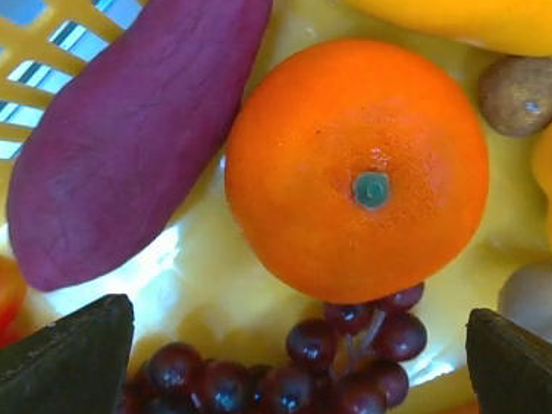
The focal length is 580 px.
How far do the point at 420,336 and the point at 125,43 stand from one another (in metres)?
0.132

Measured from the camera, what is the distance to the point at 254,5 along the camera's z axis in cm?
16.1

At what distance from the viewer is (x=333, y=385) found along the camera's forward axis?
0.191 meters

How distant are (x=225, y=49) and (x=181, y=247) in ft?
0.256

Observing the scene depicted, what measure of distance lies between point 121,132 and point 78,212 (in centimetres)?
2.4

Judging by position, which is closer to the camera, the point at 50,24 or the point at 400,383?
the point at 50,24

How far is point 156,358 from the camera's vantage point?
18.8cm

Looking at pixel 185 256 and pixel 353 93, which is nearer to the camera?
pixel 353 93

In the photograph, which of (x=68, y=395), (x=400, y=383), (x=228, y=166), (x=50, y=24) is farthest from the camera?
(x=400, y=383)

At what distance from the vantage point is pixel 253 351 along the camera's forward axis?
212mm

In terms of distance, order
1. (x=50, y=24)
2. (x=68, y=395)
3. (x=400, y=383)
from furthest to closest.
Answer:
1. (x=400, y=383)
2. (x=50, y=24)
3. (x=68, y=395)

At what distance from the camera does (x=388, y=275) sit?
159mm

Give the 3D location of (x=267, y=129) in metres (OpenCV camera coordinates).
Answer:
(-0.002, -0.020, 0.156)

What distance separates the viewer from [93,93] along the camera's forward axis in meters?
0.157

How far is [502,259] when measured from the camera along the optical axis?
0.206 metres

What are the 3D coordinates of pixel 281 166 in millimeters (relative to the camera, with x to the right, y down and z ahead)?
(1, -10, 153)

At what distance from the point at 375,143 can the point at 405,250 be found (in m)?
0.031

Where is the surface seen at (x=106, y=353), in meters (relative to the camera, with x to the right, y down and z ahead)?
(-0.039, 0.034, 0.132)

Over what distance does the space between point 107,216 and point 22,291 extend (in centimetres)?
5.0

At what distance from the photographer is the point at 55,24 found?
0.146m

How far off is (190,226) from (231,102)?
0.056m

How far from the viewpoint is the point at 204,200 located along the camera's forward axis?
0.206 metres

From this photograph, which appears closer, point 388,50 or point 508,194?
point 388,50
